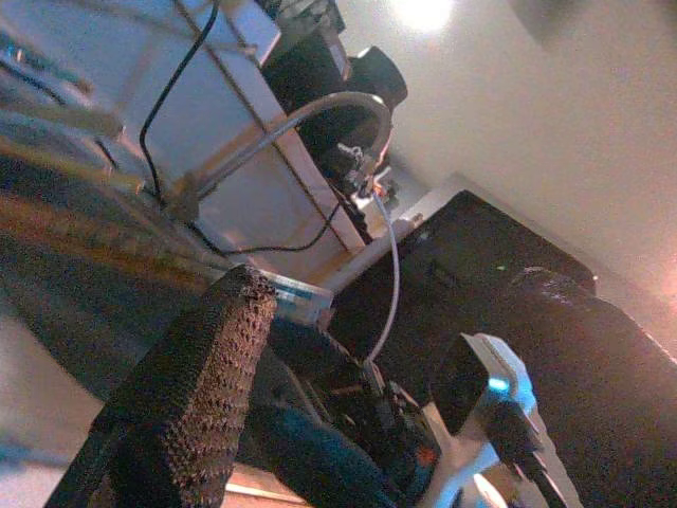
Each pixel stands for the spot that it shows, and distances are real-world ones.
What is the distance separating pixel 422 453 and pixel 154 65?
52.0 centimetres

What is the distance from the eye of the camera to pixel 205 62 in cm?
54.7

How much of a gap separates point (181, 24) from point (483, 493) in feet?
1.82

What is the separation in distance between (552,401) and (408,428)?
0.517 feet

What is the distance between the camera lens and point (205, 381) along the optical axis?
67mm

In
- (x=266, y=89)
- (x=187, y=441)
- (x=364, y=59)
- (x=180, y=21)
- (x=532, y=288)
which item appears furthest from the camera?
(x=364, y=59)

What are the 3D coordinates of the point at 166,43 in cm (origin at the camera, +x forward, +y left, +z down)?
(50.7, 20.8, -25.4)

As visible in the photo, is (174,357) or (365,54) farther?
(365,54)

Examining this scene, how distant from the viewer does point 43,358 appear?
0.20 meters

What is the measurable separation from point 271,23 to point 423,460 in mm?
532

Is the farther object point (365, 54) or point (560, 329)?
point (365, 54)

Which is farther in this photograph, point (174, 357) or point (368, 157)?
point (368, 157)

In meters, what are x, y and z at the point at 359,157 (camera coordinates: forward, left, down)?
(0.516, -0.022, -0.120)

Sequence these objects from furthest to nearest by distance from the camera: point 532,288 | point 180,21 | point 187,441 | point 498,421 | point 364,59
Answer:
point 364,59, point 180,21, point 498,421, point 532,288, point 187,441

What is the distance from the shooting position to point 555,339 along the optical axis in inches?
3.24

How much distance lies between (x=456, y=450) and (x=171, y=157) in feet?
1.76

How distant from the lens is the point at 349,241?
0.89 meters

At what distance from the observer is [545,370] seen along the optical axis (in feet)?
0.28

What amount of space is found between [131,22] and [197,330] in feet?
1.75

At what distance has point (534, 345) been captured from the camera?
0.09 metres

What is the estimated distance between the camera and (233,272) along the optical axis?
0.10m

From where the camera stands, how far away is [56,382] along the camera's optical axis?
7.85 inches

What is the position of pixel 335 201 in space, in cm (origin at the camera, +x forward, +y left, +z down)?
(79.6, 1.0, -10.2)
